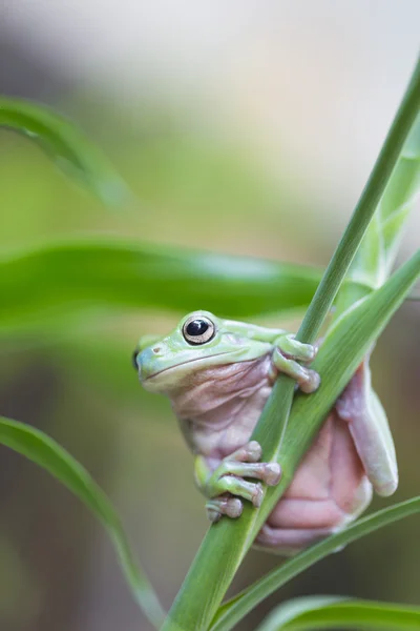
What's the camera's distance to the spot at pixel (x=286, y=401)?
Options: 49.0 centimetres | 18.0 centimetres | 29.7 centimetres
18.0 centimetres
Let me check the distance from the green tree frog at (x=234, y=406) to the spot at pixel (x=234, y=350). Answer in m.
0.013 metres
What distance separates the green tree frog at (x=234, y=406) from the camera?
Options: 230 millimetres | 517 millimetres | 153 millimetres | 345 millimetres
230 millimetres
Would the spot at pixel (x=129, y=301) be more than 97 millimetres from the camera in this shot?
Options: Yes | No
Yes
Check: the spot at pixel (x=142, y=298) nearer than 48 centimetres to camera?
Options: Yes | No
Yes
